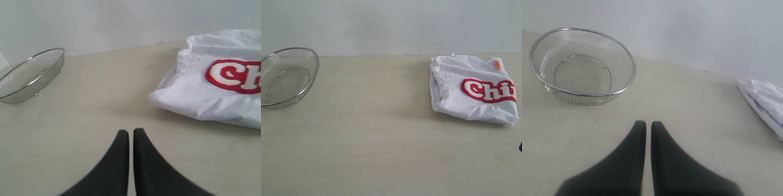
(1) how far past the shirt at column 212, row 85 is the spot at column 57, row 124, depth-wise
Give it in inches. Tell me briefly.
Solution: 3.5 inches, approximately.
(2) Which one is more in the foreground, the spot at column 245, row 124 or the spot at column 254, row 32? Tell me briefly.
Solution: the spot at column 245, row 124
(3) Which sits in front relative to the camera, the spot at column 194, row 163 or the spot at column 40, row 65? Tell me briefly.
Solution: Closer: the spot at column 194, row 163
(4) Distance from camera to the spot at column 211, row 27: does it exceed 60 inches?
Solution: no
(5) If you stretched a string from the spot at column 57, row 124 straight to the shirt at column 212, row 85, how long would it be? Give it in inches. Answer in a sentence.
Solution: The distance is about 14.4 inches.
